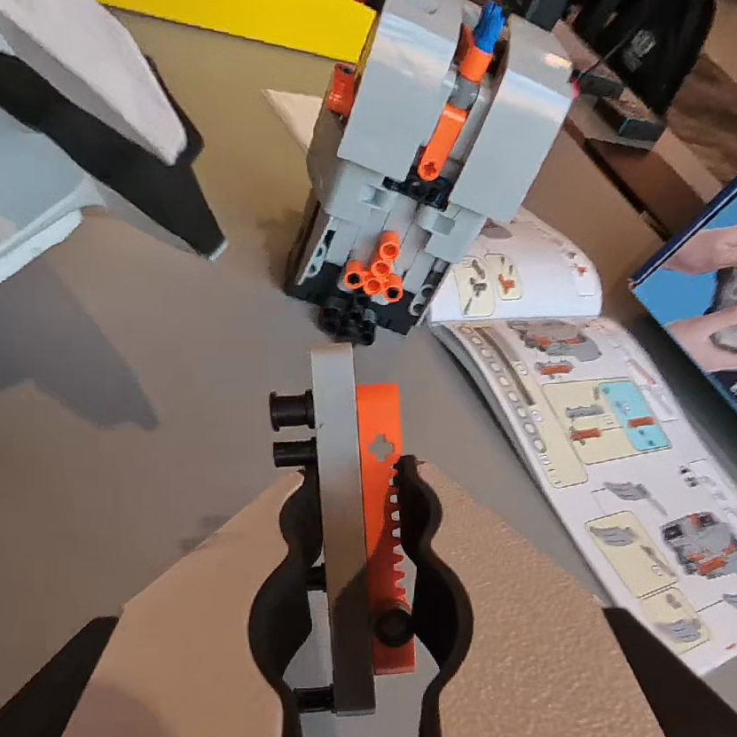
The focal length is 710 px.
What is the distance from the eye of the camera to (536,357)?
0.341 metres

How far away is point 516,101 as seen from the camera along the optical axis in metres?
0.246

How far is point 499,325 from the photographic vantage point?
1.148 ft

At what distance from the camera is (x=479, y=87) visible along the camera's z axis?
9.83 inches

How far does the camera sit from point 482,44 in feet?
0.793

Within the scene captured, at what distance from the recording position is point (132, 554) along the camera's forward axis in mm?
197

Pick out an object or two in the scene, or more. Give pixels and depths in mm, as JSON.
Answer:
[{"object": "brick model", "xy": [427, 137], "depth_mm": 257}, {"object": "table", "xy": [36, 479], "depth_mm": 203}]

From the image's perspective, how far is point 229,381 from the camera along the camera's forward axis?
263 millimetres
